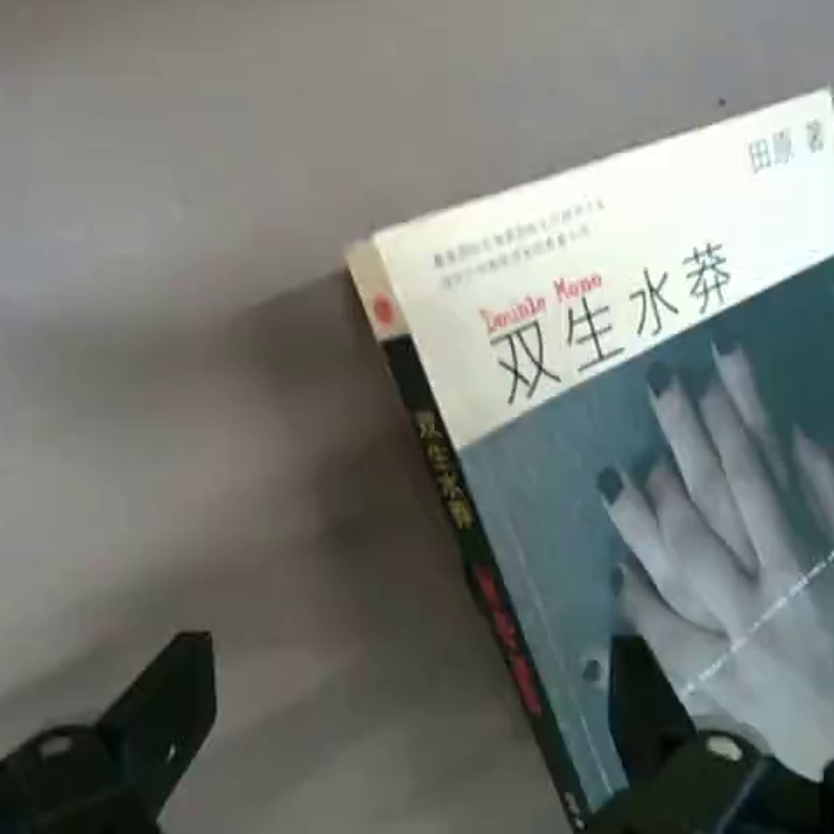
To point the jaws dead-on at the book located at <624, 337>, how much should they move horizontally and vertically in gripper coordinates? Move the gripper 5cm right and 7cm up.
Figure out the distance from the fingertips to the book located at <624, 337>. I'd put it at 9cm.
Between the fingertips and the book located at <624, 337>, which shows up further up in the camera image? In the camera image, the book located at <624, 337> appears further up.
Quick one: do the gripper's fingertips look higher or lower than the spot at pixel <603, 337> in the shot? In the shot, the gripper's fingertips appear lower than the spot at pixel <603, 337>.
